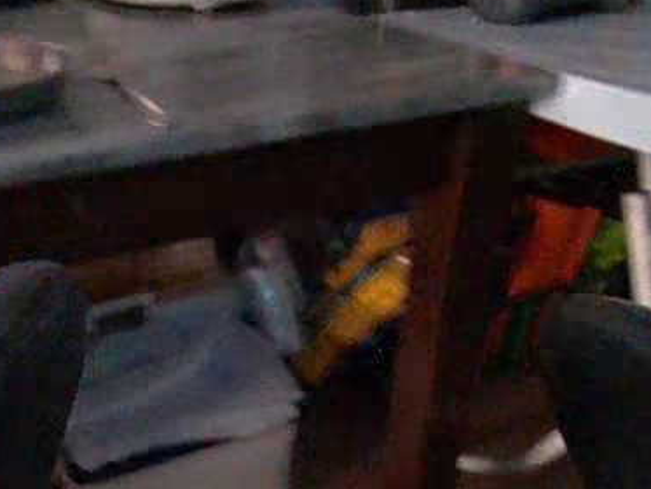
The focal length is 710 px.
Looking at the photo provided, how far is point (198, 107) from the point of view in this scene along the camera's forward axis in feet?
1.69

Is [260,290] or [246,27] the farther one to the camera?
[260,290]

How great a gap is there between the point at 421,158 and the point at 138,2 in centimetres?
41.0

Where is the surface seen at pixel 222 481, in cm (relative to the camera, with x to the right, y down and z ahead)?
(-14.3, 32.9, 97.1)

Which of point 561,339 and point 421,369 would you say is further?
point 421,369

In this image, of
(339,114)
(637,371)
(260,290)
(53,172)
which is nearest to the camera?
(637,371)

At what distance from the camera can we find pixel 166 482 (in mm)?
925

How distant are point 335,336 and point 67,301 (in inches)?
38.74

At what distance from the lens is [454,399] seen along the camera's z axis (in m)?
0.77

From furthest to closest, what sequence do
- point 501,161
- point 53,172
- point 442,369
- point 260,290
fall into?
1. point 260,290
2. point 442,369
3. point 501,161
4. point 53,172

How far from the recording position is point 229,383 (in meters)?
0.96

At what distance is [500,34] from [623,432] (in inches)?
28.67

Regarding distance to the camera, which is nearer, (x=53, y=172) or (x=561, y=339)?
(x=561, y=339)

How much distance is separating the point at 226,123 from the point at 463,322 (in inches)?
13.81

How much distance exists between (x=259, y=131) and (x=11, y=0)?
1.919ft

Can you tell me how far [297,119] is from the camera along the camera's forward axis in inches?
19.42

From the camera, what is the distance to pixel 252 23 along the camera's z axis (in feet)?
2.55

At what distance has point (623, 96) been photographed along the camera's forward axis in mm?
556

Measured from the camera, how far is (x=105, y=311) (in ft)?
3.23

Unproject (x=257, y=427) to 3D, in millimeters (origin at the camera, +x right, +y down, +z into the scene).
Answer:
(-91, 243, 937)

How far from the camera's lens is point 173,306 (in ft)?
3.42

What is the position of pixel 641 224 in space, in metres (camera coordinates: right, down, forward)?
(0.356, -0.022, 0.837)

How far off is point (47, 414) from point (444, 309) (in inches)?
24.75
